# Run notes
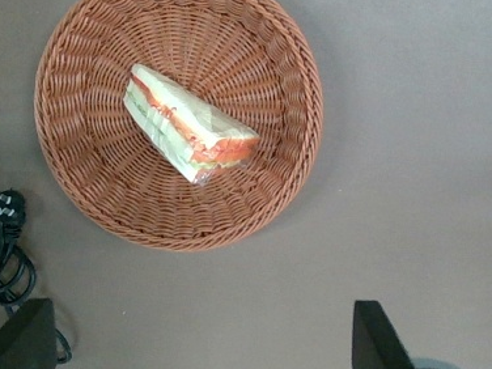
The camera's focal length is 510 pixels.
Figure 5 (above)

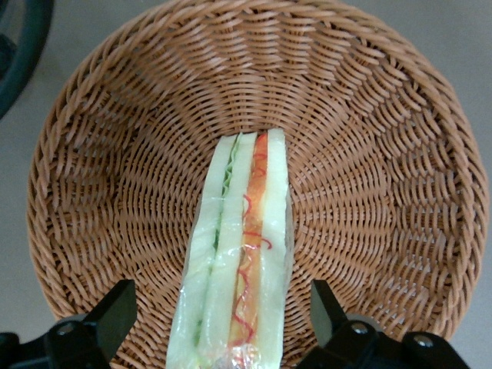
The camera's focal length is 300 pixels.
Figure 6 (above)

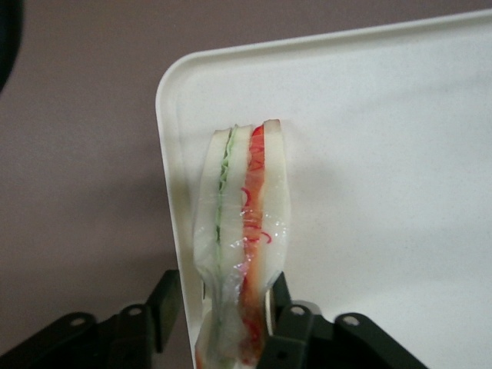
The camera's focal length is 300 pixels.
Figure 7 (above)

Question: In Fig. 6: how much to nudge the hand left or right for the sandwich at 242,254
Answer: 0.9 centimetres right

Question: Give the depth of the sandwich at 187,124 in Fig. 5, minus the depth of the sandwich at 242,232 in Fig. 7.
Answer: 31.3 centimetres

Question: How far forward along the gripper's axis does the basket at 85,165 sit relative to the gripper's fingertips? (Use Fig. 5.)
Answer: Around 38.8 centimetres

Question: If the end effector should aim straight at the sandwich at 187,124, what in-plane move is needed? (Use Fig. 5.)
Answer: 3.8 centimetres left and 2.1 centimetres up

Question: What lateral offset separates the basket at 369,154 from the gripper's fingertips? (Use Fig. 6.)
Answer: 10.3 centimetres right

